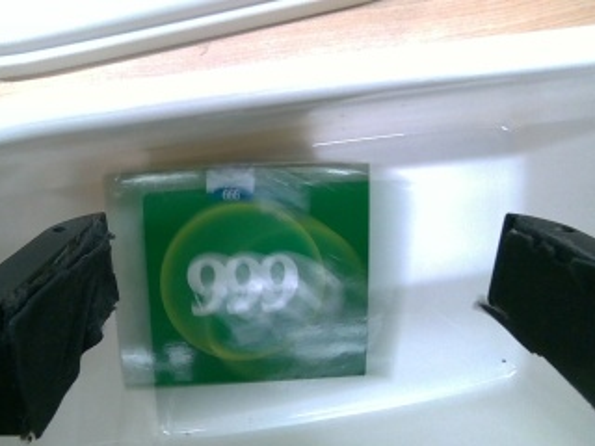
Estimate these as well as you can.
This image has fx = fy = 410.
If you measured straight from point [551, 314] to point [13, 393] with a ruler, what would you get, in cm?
Close to 10 cm.

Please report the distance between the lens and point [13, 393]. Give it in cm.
Roughly 6 cm from the viewpoint.

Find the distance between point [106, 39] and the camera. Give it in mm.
Roughly 170 mm from the viewpoint.

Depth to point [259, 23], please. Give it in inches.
Roughly 7 in from the viewpoint.

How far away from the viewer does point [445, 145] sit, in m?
0.22 m, roughly.

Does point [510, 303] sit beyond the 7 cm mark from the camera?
yep

